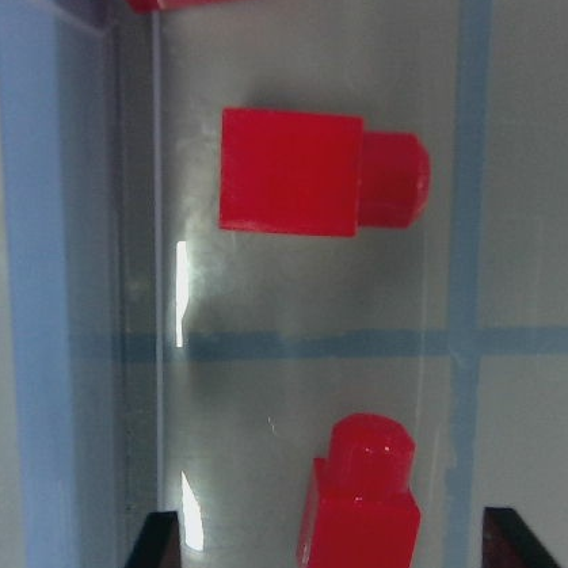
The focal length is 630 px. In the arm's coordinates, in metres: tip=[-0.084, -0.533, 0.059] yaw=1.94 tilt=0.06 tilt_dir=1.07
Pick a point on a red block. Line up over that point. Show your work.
Red block: at (358, 537)
Spot straight below the gripper: (309, 442)
Offset right in the picture: about 0.013 m
Offset up in the picture: about -0.020 m
Picture right, in the arm's axes = (cos(yaw), sin(yaw)) = (cos(1.94), sin(1.94)) = (-0.361, 0.933)
Picture up, in the arm's axes = (-sin(yaw), cos(yaw)) = (-0.933, -0.361)
Move = offset right * picture right + offset up * picture up = 0.013 * (-0.361, 0.933) + (-0.020) * (-0.933, -0.361) = (0.014, 0.019) m
Target = tip + move = (-0.084, -0.533) + (0.014, 0.019) = (-0.070, -0.514) m
Length of the move = sqrt(0.014^2 + 0.019^2) = 0.024 m
Lined up already (within 0.02 m)? 0.024 >= 0.02, so no
